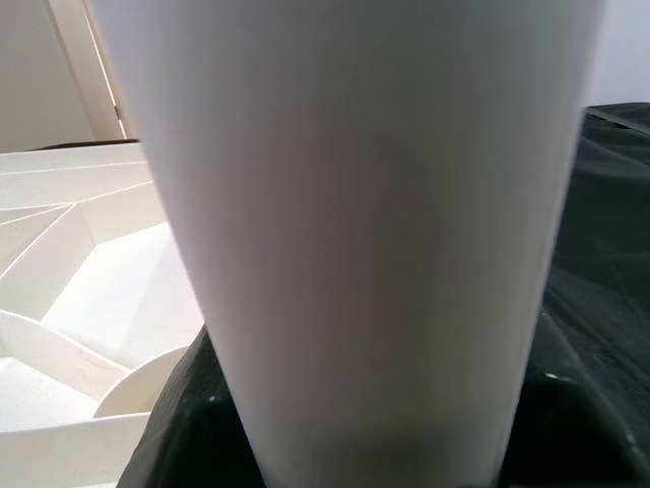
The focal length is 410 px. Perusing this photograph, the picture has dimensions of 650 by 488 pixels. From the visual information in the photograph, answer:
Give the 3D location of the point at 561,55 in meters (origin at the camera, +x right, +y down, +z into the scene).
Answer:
(0.026, -0.021, 0.046)

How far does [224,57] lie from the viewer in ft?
0.136

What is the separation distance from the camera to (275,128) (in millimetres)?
43

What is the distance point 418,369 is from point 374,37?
41 mm

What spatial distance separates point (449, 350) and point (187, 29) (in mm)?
49

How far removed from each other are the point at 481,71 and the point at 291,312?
0.116ft

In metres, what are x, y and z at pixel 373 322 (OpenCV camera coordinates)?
(0.006, 0.011, 0.052)

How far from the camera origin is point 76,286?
0.792 feet

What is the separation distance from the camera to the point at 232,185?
4.8cm

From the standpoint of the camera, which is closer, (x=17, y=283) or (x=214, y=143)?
(x=214, y=143)

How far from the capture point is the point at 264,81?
0.042 metres

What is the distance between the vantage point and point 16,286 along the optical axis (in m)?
0.220

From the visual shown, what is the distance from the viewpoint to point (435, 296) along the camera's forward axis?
51 millimetres

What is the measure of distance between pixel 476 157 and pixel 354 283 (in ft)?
0.066

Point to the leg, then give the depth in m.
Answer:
(366,224), 0.047 m

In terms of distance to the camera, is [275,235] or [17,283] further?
[17,283]

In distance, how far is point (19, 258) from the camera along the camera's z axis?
23.3 cm
